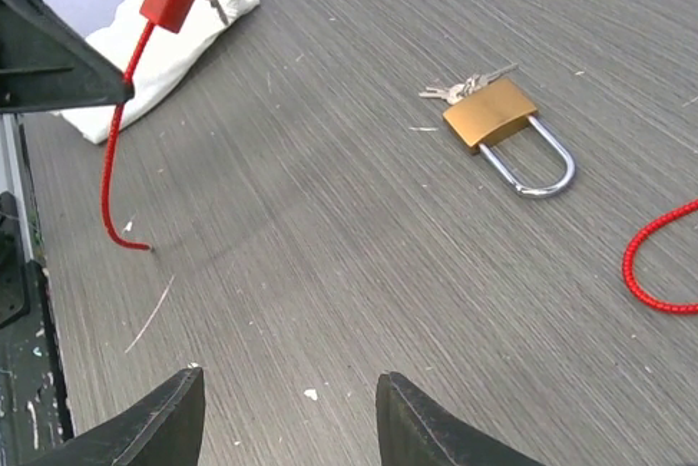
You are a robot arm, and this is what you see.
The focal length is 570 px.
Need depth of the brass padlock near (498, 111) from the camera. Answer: 0.423 metres
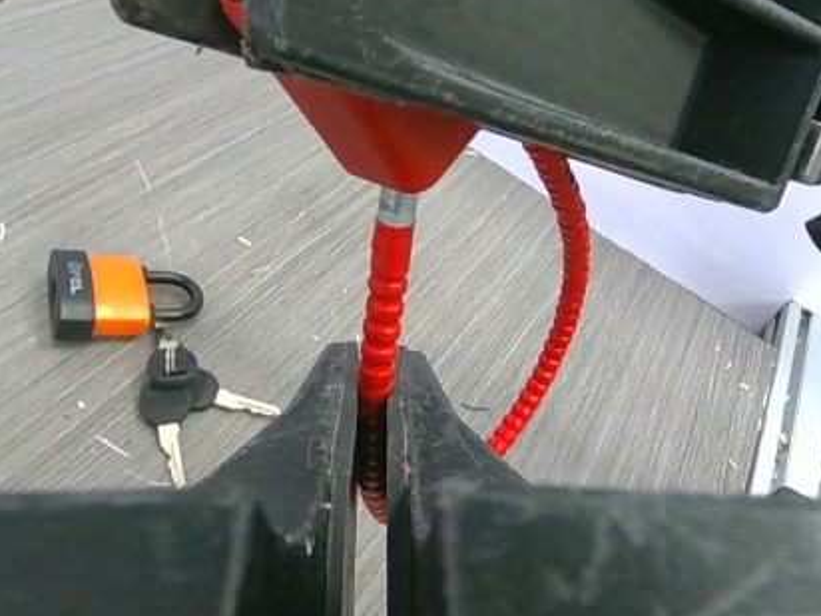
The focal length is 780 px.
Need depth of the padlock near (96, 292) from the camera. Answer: 0.360 metres
